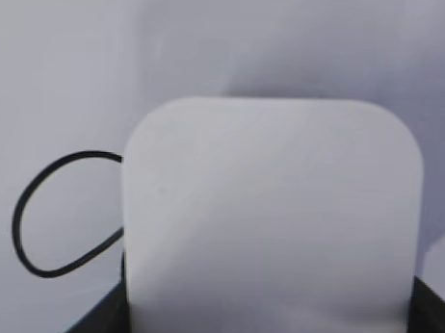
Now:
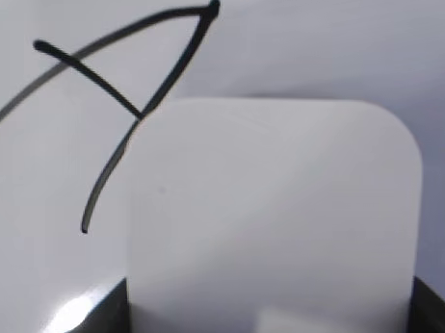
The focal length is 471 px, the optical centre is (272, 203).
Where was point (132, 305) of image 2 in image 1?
on the gripper
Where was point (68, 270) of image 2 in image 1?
out of view
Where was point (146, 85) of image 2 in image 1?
out of view
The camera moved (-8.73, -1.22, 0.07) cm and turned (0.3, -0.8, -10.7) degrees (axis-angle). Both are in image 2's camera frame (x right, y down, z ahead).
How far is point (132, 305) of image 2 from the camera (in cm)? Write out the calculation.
Match in image 1: it moves with the camera, so can't triangulate
Depth by eye ≈ 9.9 cm
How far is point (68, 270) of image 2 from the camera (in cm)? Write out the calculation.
Match in image 1: out of view, so can't triangulate
Depth by eye ≈ 15.8 cm
